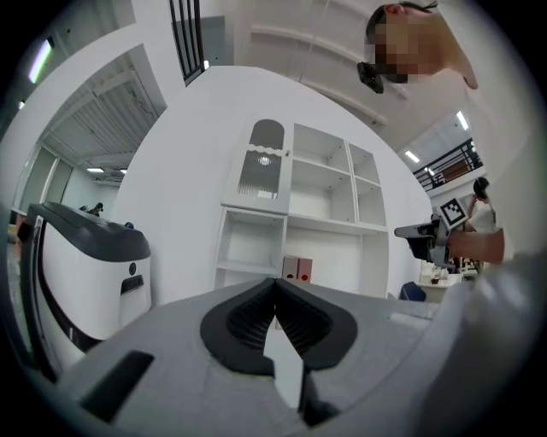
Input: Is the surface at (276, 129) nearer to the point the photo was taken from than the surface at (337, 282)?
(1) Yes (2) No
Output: (1) Yes
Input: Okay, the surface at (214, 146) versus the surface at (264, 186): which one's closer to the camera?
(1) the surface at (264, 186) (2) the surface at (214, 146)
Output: (1) the surface at (264, 186)
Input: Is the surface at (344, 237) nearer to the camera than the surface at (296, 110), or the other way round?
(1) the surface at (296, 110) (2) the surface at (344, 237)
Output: (2) the surface at (344, 237)
